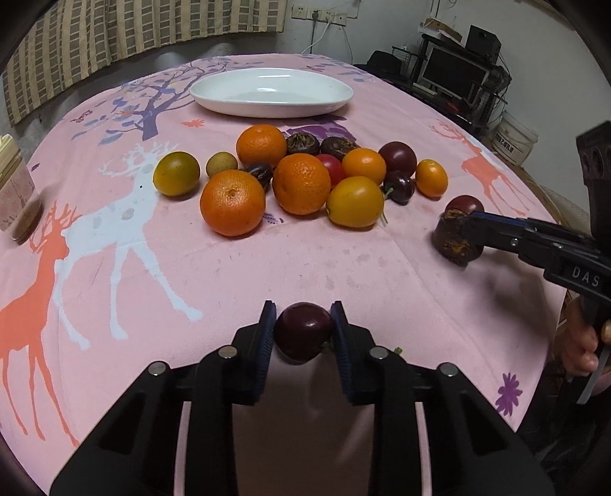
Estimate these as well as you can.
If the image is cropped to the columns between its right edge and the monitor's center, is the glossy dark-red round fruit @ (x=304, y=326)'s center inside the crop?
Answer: No.
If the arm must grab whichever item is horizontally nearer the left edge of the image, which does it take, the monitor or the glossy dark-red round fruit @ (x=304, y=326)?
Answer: The glossy dark-red round fruit.
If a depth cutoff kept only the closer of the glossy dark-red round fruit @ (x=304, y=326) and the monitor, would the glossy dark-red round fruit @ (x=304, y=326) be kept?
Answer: Yes.
